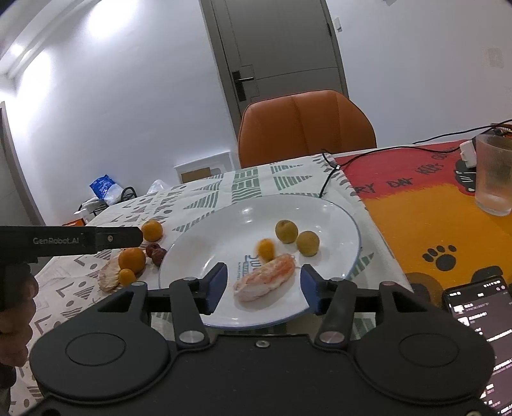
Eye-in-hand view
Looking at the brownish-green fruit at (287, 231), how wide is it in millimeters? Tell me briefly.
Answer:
25 millimetres
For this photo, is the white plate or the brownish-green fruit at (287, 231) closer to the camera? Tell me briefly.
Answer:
Closer: the brownish-green fruit
